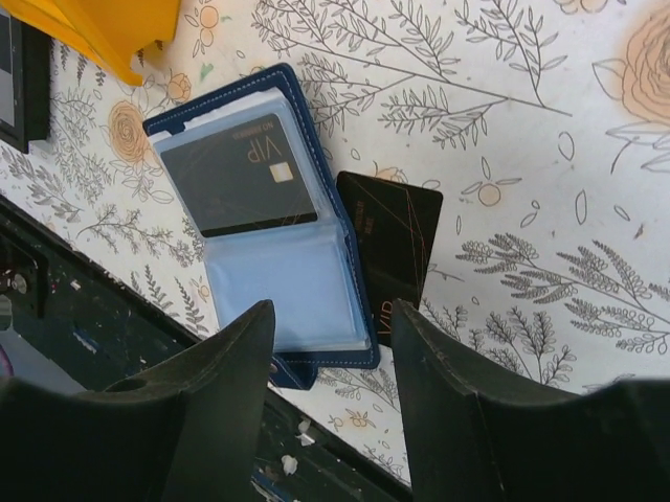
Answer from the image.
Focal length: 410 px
Tell me if the point at 235,203 is nearer to the camera than 4 in.
=> Nope
what depth is the point at 178,370 at
Answer in inches. Round it. Just the number.
=> 3
Which is nearest the camera out of the point at 172,346 and the point at 17,215?
=> point at 172,346
depth of the point at 328,466
Answer in inches. Round it. Just the number.
=> 10
Going by depth from the camera, is the point at 654,97 the nearer one relative to the point at 498,213?
=> Yep
